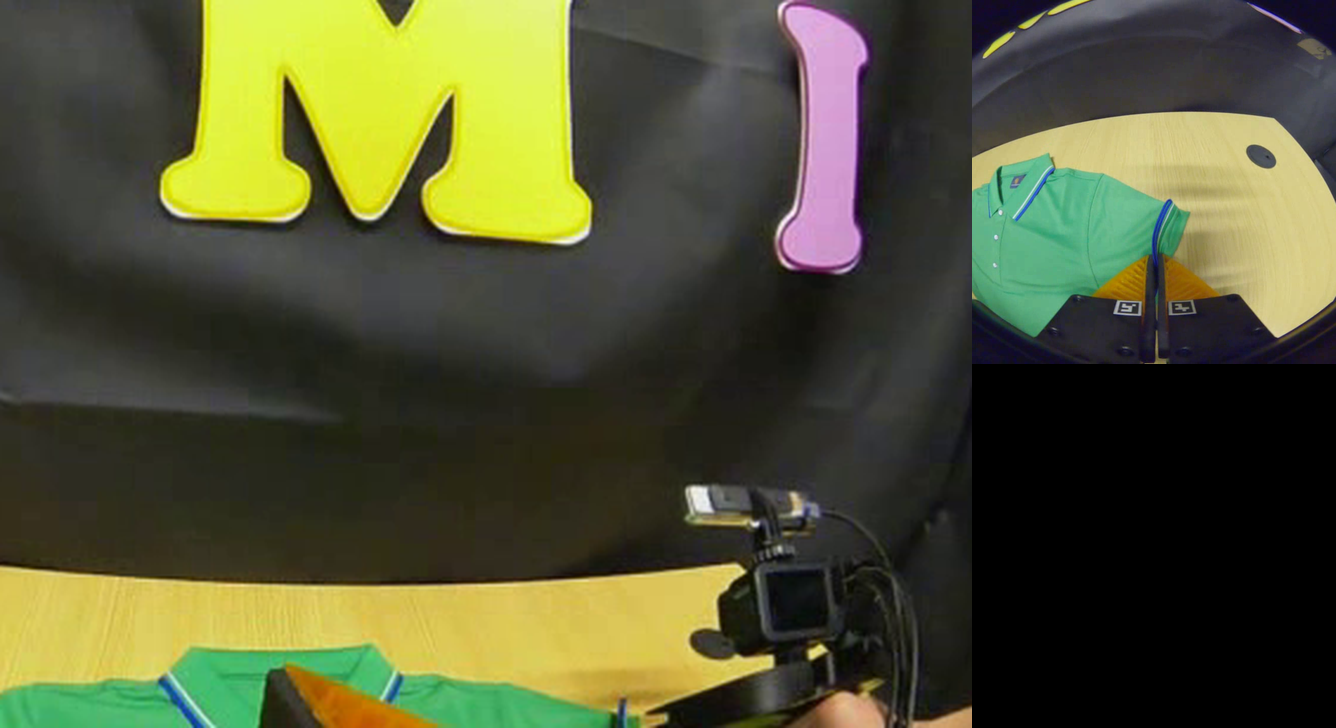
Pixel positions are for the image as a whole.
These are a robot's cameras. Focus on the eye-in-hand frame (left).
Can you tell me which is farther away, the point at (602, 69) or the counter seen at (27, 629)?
The point at (602, 69)
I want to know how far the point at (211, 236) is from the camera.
0.529 meters
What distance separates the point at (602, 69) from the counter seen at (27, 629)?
0.697 meters
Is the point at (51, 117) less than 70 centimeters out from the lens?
Yes
